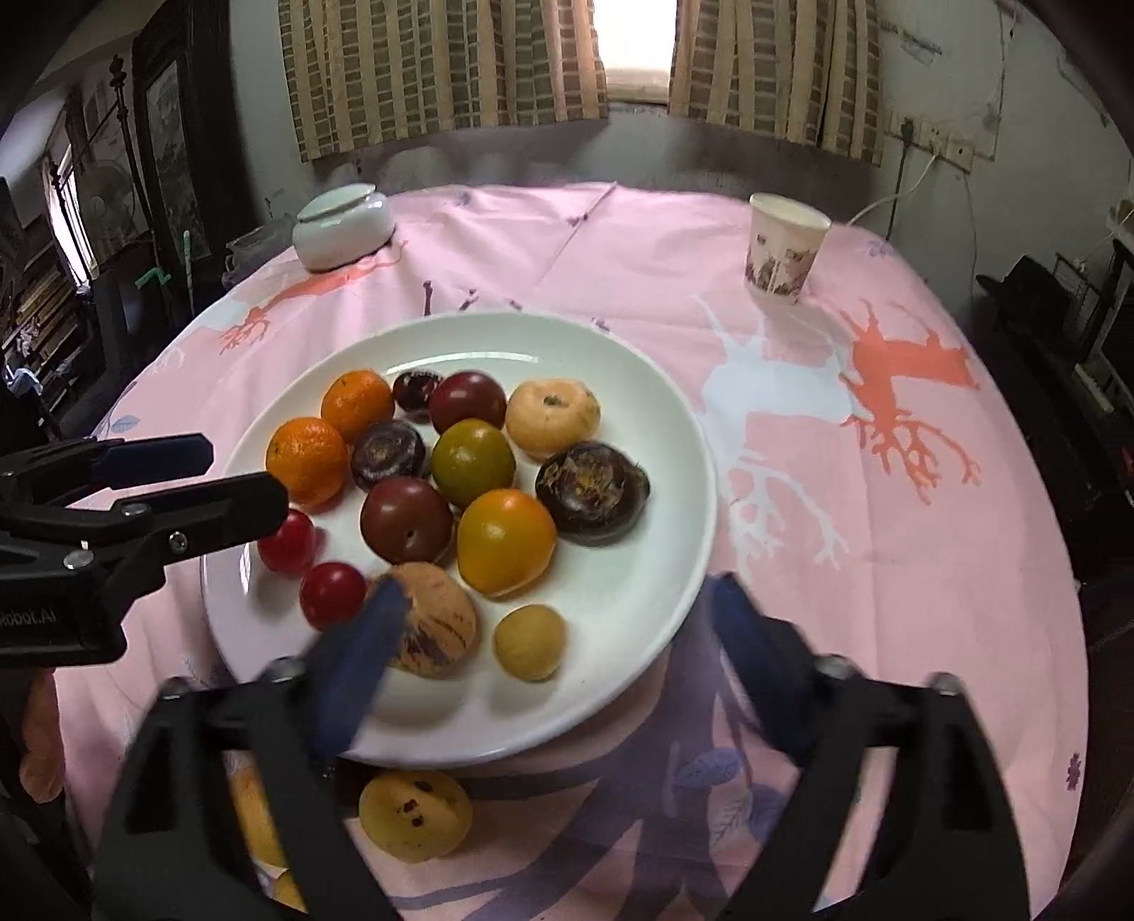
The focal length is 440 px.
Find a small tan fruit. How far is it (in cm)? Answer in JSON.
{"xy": [531, 641], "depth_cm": 14.5}
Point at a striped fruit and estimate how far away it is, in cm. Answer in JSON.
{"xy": [432, 616], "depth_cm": 13.7}
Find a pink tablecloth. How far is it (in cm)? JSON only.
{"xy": [850, 567], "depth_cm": 17.0}
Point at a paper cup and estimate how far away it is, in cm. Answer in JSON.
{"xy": [783, 248], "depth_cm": 28.6}
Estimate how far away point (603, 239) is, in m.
0.416
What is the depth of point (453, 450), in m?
0.185
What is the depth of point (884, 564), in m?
0.166
